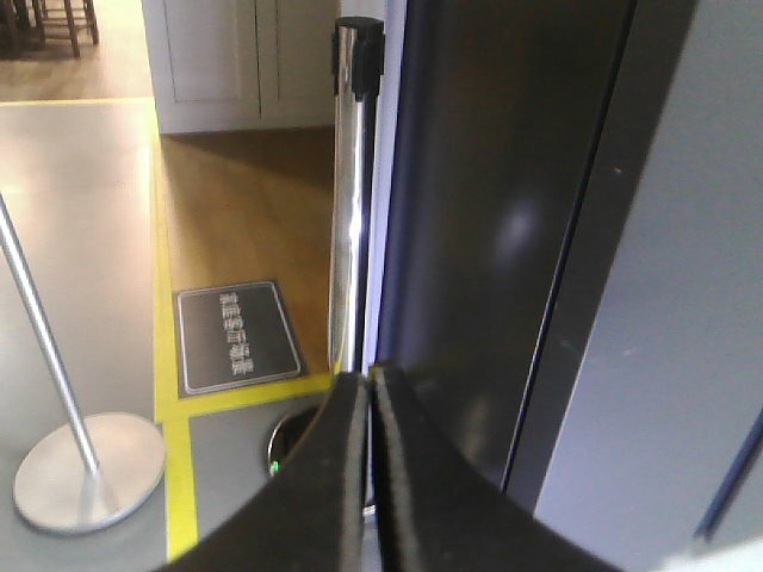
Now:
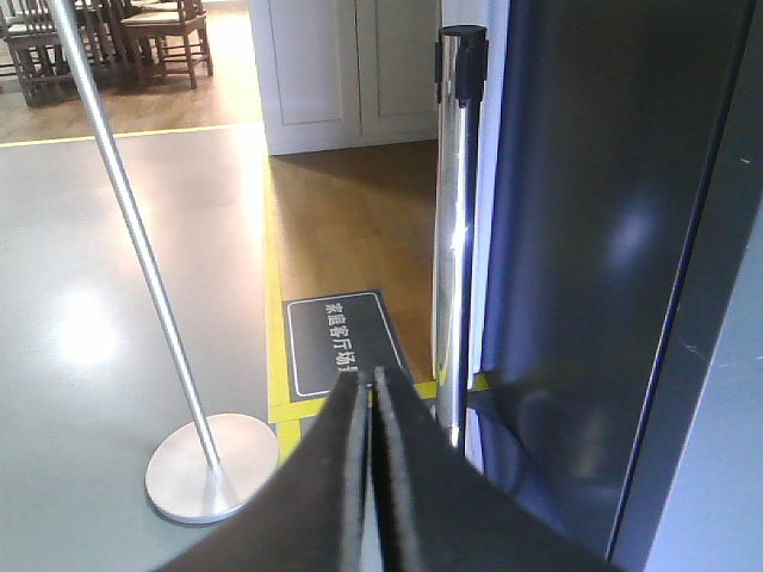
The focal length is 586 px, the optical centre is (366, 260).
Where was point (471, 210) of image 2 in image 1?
[367, 204]
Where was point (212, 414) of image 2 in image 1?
[92, 414]
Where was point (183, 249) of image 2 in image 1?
[60, 234]
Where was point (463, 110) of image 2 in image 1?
[359, 104]
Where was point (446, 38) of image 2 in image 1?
[343, 29]
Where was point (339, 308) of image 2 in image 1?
[234, 298]
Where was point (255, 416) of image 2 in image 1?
[140, 416]
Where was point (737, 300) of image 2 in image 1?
[608, 300]
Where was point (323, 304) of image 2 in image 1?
[217, 294]
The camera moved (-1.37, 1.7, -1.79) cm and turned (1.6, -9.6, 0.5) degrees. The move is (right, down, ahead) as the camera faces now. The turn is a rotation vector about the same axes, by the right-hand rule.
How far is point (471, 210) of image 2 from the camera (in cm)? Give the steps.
Same point in image 1: (367, 204)
Lens distortion: small
Without the rotation = (367, 204) rotated by (-1.6, 9.6, -0.5) degrees = (466, 219)
Shift in y = 219 − 210 = 9 px, too small to triangulate
Depth by eye ≈ 94.7 cm
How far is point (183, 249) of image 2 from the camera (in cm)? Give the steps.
Same point in image 1: (60, 234)
Lens distortion: small
Without the rotation = (60, 234) rotated by (-1.6, 9.6, -0.5) degrees = (176, 254)
Shift in x = 176 − 183 = -7 px, too small to triangulate
Depth by eye ≈ 214.8 cm
